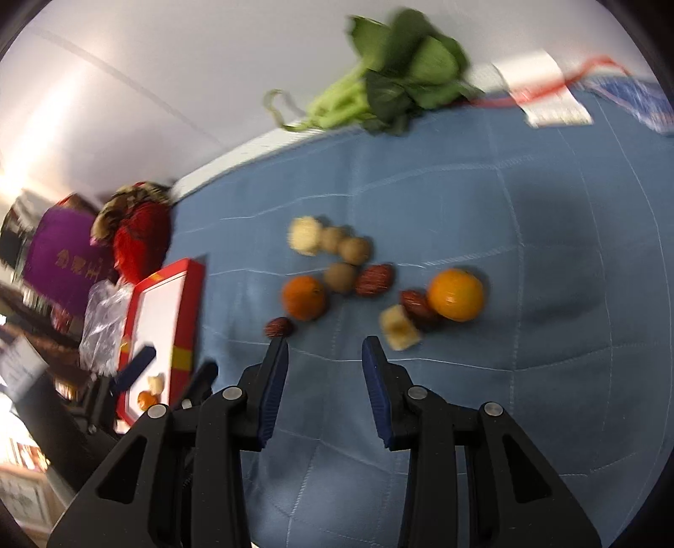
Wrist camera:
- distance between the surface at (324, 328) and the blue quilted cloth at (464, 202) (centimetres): 13.7
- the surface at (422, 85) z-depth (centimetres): 17.1
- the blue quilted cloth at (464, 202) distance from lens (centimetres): 15.3
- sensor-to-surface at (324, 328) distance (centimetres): 19.5
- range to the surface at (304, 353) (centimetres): 19.7
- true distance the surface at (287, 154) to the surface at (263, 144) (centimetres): 6.1
